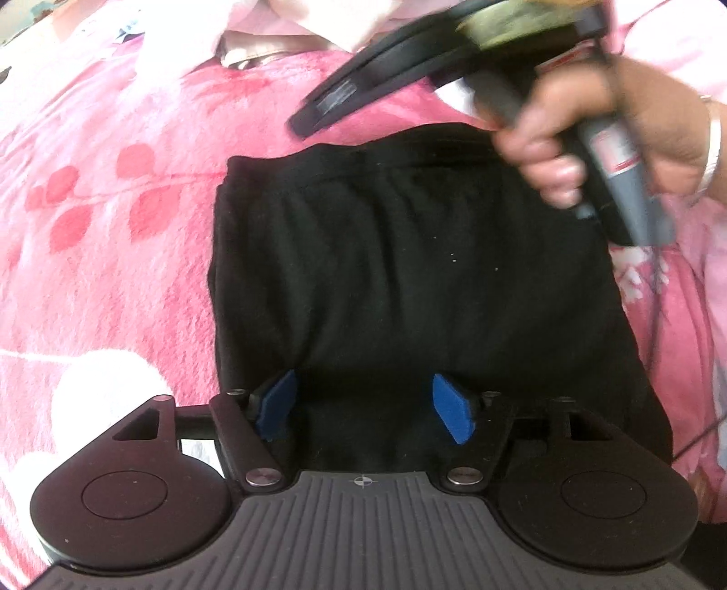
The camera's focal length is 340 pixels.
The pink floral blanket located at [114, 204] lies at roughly 19.1 centimeters from the camera.
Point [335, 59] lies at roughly 27.8 centimeters from the camera.
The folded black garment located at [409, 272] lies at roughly 16.7 centimeters from the camera.
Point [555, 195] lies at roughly 13.2 centimeters from the camera.
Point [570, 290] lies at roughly 17.2 centimeters from the camera.
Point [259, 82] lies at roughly 25.9 centimeters from the camera.
